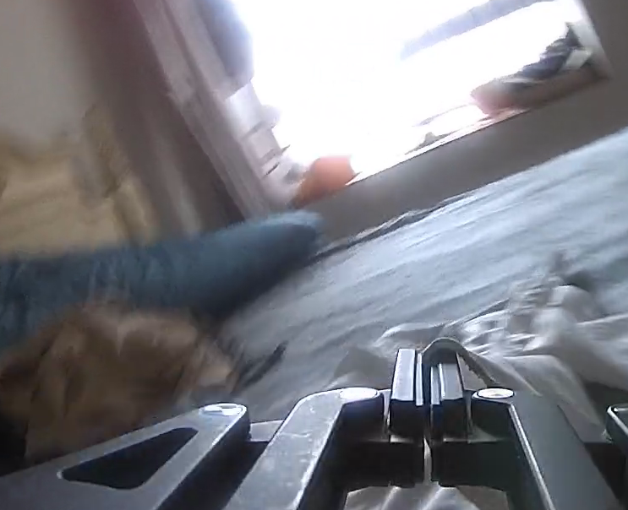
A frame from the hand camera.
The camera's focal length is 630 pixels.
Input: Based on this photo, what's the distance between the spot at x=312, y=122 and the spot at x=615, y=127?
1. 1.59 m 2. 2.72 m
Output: 1. 1.59 m
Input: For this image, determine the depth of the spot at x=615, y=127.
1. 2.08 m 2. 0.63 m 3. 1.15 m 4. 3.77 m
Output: 1. 2.08 m
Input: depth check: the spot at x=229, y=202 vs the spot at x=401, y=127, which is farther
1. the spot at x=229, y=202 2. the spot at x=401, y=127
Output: 2. the spot at x=401, y=127
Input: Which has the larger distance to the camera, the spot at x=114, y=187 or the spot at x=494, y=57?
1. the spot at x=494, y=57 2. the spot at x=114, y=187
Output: 1. the spot at x=494, y=57
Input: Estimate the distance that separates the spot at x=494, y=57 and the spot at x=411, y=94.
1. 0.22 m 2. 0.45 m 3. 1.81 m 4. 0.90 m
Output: 2. 0.45 m
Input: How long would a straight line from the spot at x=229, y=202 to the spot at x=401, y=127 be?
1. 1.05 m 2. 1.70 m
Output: 1. 1.05 m
